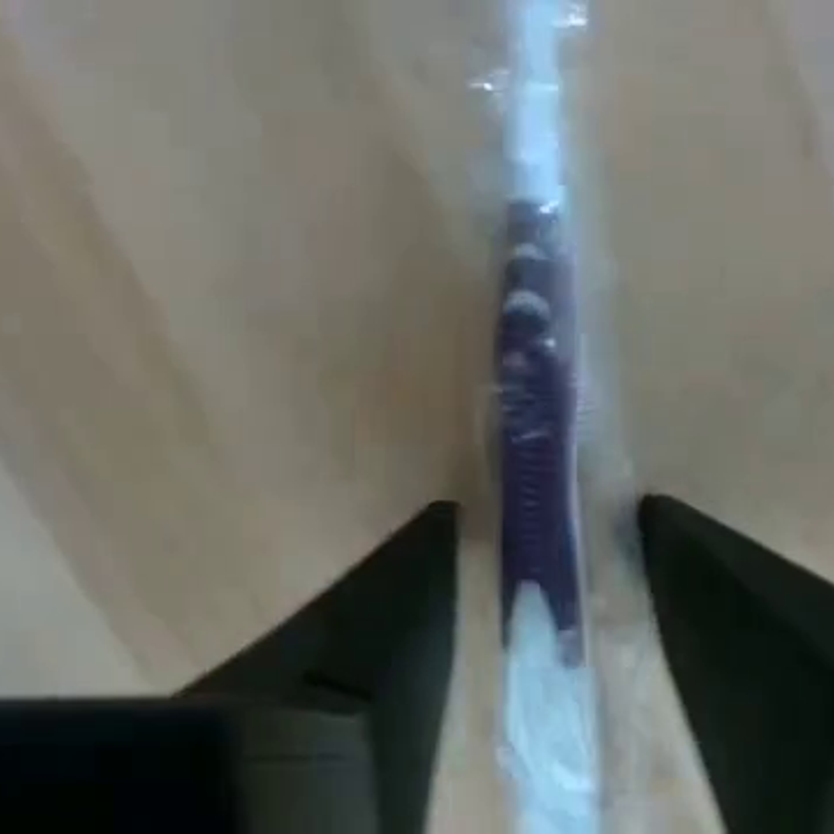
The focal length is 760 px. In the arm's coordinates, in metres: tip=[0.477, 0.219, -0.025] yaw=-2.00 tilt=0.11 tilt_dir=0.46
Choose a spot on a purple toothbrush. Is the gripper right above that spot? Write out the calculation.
Purple toothbrush: pixel (531, 397)
Where the gripper would land: (571, 538)
Error right in the image ≈ -0.005 m
Error up in the image ≈ 0.023 m
Image right, in the arm's axes = (cos(yaw), sin(yaw)) = (cos(-2.00), sin(-2.00)) = (-0.416, -0.909)
Image up, in the arm's axes = (-sin(yaw), cos(yaw)) = (0.909, -0.416)
Move = error right × image right + error up × image up = -0.005 × (-0.416, -0.909) + 0.023 × (0.909, -0.416) = (0.023, -0.005) m
Goal = tip + move = (0.477, 0.219) + (0.023, -0.005) = (0.500, 0.214) m
Length of the move = √(0.023² + (-0.005)²) = 0.024 m
Lined up (within 0.02 m)? 0.024 ≥ 0.02, so no
